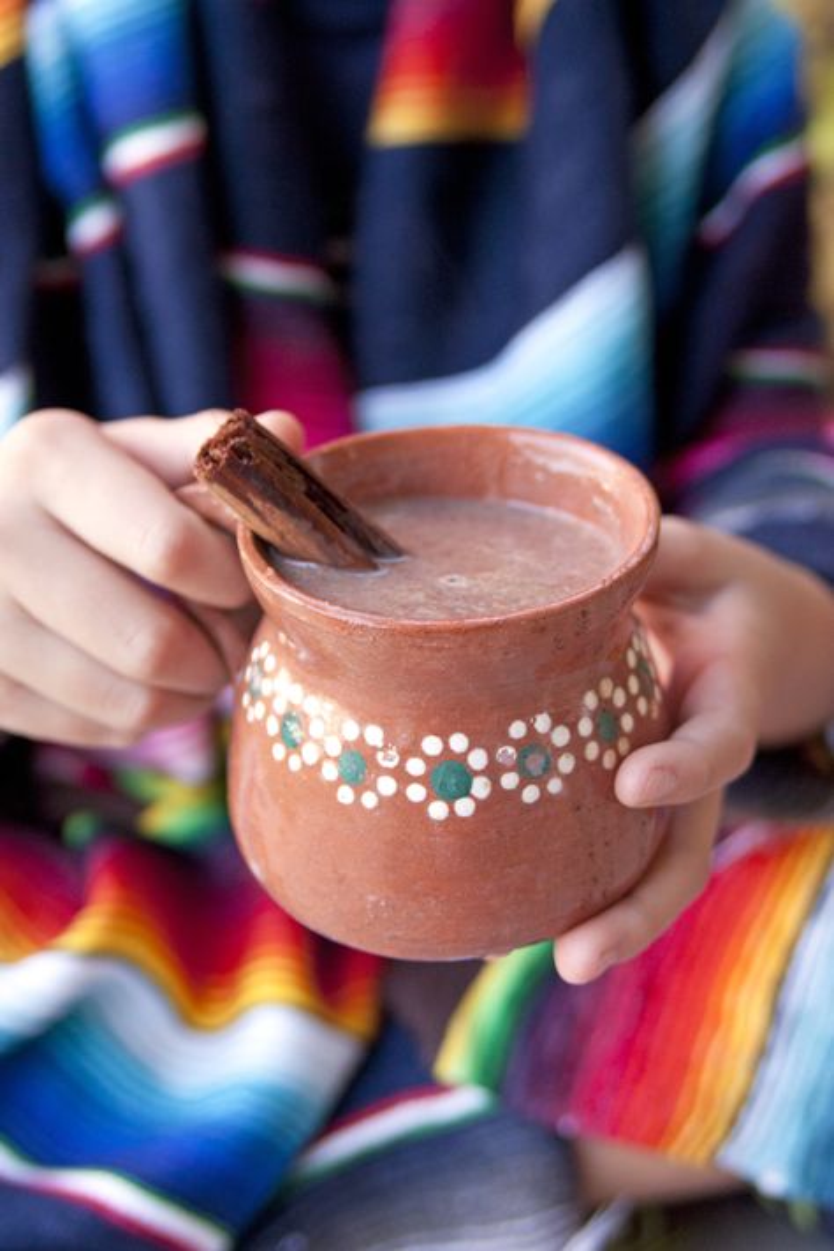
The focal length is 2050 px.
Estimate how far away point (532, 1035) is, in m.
0.557
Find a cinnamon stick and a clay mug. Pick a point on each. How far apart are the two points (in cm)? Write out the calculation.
Cinnamon stick: at (287, 498), depth ≈ 41.1 cm
Clay mug: at (451, 722), depth ≈ 40.3 cm
Gap in the image plane ≈ 5.5 cm
Depth gap = 41.1 - 40.3 = 0.8 cm
Distance = √(gap in the image plane² + depth gap²) = √(5.5² + 0.8²) = 5.6 cm
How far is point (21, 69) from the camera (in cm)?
60.1
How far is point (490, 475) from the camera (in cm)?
46.7
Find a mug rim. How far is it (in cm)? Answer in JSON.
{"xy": [465, 625], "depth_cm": 38.5}
